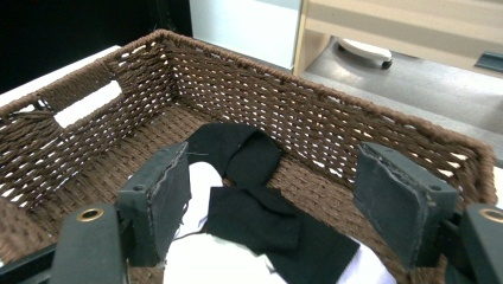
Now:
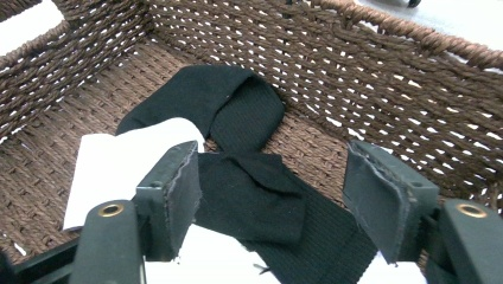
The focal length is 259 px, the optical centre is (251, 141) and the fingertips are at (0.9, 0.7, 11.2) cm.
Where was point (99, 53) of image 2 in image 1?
[139, 115]
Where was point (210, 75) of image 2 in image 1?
[224, 130]
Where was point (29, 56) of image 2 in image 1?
[96, 118]
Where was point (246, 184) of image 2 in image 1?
[256, 207]
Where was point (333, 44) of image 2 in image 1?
[313, 109]
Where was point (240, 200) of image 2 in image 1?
[252, 219]
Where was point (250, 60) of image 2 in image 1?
[254, 119]
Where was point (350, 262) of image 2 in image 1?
[334, 263]
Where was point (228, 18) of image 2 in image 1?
[238, 91]
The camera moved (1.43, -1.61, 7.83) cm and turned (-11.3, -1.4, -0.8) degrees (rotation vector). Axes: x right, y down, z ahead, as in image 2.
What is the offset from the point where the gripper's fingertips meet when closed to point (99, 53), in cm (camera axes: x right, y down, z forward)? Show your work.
Same point in image 1: (139, 115)
Lens distortion: small
Without the rotation = (139, 115) rotated by (11.3, 1.4, 0.8) degrees = (143, 61)
Parallax in x = 143 - 99 = 44 px
Pixels from centre = 143 - 251 = -108 px
Depth = (focal length × move right - pixels from centre × move ahead) / parallax = (259 × 1.43 - (-108) × 7.83) / 44 = (370.37 - (-845.64)) / 44 = 1216.01 / 44 = 27.6 cm
Right of the camera ≈ -16.3 cm
Down from the camera ≈ -9.5 cm
Offset = (right, down, depth) - fingertips = (-16.3, -9.5, 27.6) - (0.9, 0.7, 11.2) = (-17.2, -10.2, 16.4) cm
If I closed now, would that point be between the fingertips? no
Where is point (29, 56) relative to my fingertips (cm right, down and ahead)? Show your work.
Same point in image 1: (96, 118)
Lens distortion: small
Without the rotation = (96, 118) rotated by (11.3, 1.4, 0.8) degrees = (99, 63)
Parallax in x = 99 - 29 = 70 px
Pixels from centre = 99 - 251 = -152 px
Depth = (focal length × move right - pixels from centre × move ahead) / parallax = (259 × 1.43 - (-152) × 7.83) / 70 = (370.37 - (-1190.16)) / 70 = 1560.53 / 70 = 22.3 cm
Right of the camera ≈ -19.3 cm
Down from the camera ≈ -7.5 cm
Offset = (right, down, depth) - fingertips = (-19.3, -7.5, 22.3) - (0.9, 0.7, 11.2) = (-20.2, -8.2, 11.1) cm
If I closed now, would that point be between the fingertips? no
